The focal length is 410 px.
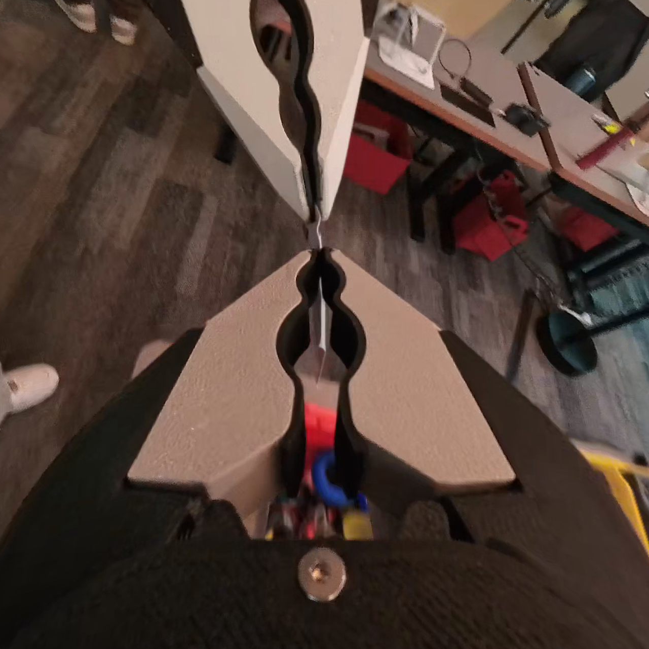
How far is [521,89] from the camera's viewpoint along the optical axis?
1749mm

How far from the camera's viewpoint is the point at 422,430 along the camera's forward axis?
2.90 inches

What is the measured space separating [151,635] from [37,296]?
1.408 meters

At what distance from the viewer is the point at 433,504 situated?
63mm

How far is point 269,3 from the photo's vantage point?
0.164 m

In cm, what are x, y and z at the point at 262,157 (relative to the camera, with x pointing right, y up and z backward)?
(-2.3, 6.1, -14.3)

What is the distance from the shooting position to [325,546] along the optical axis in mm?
55

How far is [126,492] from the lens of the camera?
0.065 m

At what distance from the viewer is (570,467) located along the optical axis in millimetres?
69

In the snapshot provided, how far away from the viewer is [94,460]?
2.69 inches

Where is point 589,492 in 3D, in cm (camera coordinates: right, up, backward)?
(4.1, -2.5, -6.6)

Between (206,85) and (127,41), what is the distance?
2141mm

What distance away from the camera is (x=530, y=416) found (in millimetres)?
77

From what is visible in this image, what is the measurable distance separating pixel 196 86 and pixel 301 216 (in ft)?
6.748

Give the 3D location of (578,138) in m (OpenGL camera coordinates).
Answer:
(1.120, 0.831, -1.745)
